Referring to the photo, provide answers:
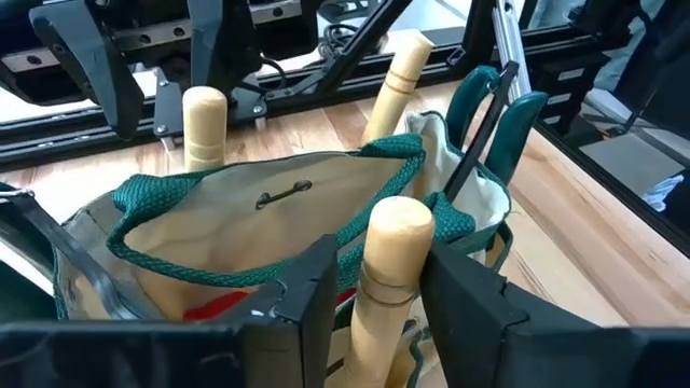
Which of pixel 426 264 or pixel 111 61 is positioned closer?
pixel 426 264

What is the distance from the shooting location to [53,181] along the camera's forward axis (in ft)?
1.211

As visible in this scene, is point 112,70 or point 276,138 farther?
point 276,138

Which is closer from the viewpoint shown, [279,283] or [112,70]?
[279,283]

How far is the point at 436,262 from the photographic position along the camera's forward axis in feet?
0.287

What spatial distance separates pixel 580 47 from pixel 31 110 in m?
0.767

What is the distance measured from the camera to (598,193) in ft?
1.126

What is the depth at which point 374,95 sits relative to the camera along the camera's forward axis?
0.466m

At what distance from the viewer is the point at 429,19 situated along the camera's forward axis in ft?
8.432

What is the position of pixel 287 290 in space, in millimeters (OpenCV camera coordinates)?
(-12, 19, 71)

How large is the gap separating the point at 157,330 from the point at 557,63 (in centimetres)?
63.1

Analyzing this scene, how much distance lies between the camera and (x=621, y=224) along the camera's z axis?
316mm

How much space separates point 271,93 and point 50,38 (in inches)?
10.31

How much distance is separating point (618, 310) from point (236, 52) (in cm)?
32.5

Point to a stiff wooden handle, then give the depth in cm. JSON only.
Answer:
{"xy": [390, 268], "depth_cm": 9.1}

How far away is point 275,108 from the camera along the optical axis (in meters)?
0.432

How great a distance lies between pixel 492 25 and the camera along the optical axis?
0.445 metres

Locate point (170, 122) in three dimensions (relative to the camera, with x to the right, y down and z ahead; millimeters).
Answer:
(-199, -84, 392)
